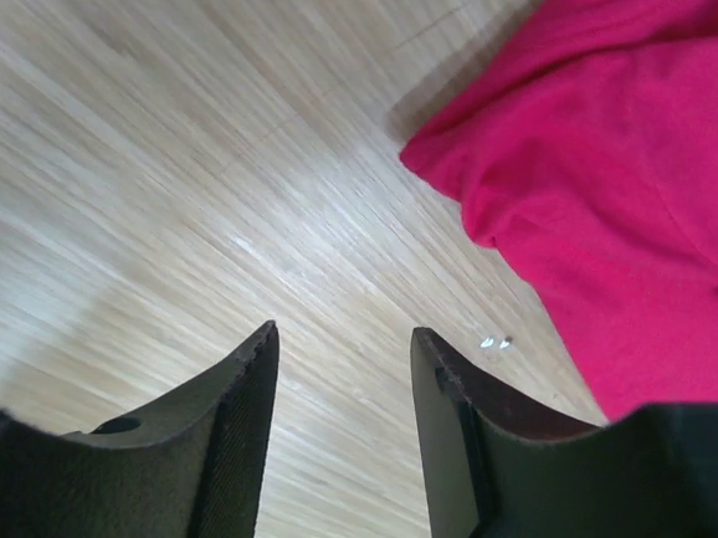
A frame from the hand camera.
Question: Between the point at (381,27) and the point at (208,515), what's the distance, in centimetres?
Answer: 14.7

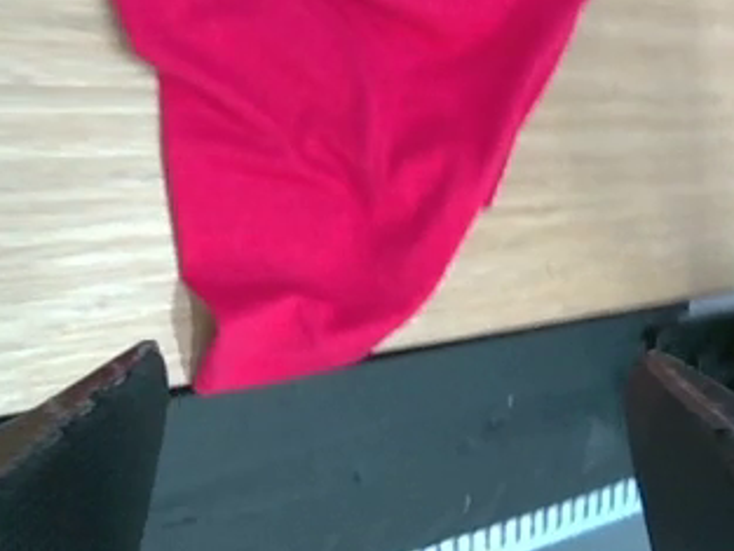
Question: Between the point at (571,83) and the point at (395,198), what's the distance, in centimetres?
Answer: 13.8

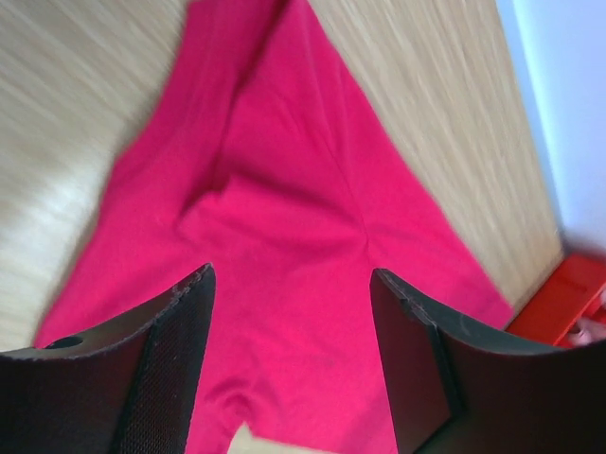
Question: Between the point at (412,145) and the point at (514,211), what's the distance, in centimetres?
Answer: 25.0

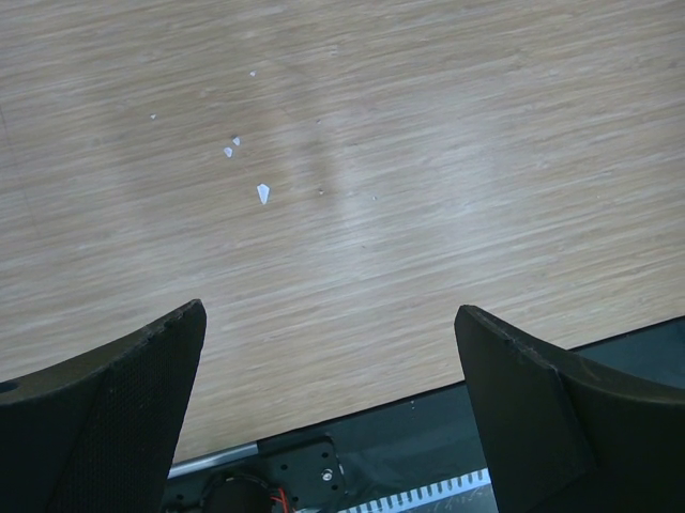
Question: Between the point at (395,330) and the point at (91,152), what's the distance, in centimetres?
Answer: 28.9

